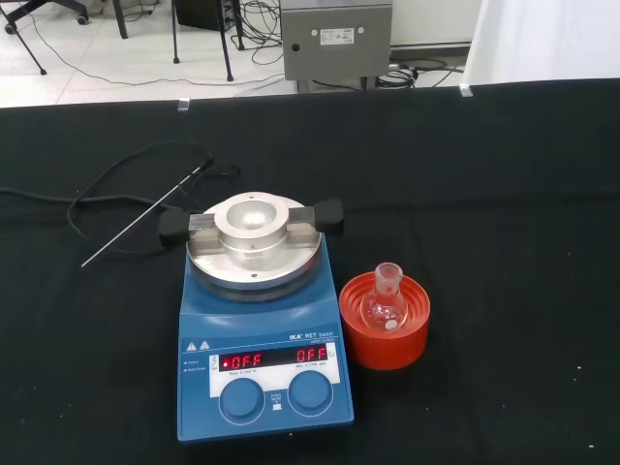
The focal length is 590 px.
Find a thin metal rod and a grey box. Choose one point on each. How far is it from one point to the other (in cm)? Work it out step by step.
Thin metal rod: pixel (115, 238), depth ~ 76.7 cm
Grey box: pixel (337, 37), depth ~ 229.4 cm
Difference in the image plane ~ 84.2 cm
Depth difference = 229.4 - 76.7 = 152.7 cm
Distance = sqrt(difference in the image plane**2 + depth difference**2) = sqrt(84.2**2 + 152.7**2) = 174.4 cm
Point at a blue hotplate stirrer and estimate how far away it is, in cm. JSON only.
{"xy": [263, 349], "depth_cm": 56.2}
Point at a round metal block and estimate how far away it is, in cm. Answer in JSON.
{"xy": [254, 239], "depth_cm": 58.5}
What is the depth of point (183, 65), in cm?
276.9
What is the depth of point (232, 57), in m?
2.816
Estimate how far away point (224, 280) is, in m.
0.580
